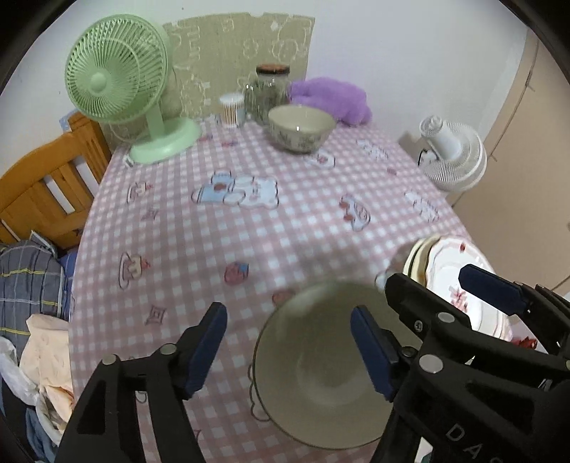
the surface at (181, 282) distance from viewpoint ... 24 centimeters
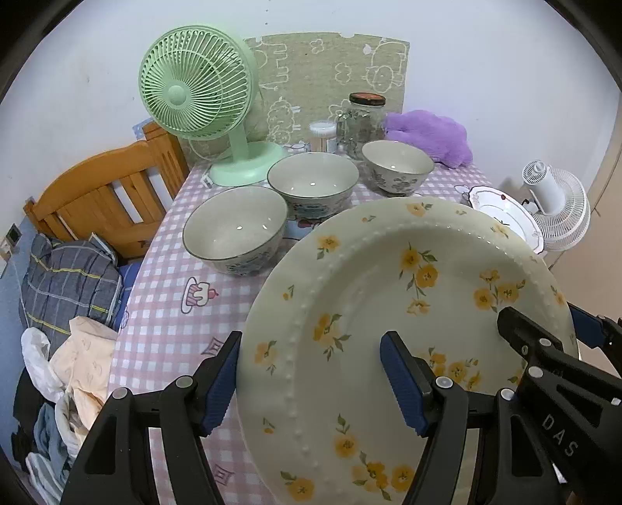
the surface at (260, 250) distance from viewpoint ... 23 centimeters
